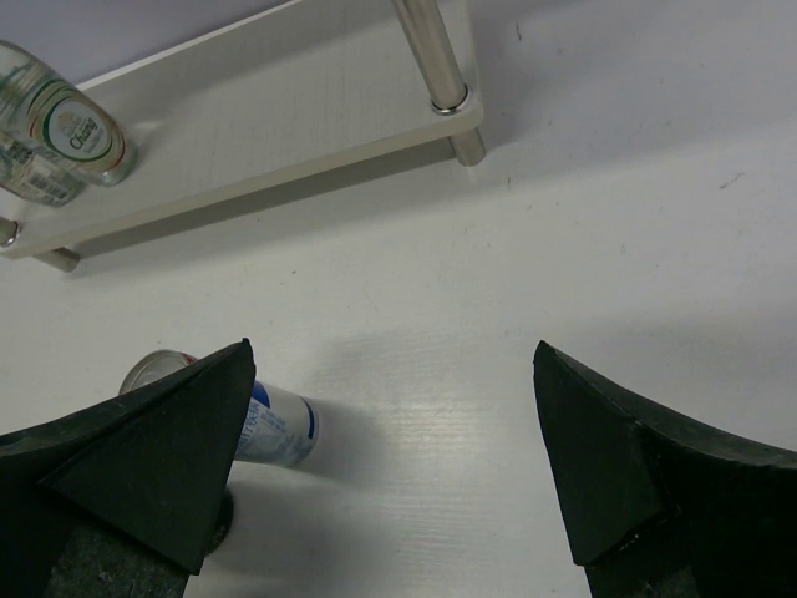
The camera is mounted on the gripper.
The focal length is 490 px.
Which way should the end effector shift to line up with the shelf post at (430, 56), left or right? right
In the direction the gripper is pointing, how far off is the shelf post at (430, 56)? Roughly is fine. roughly 0.23 m
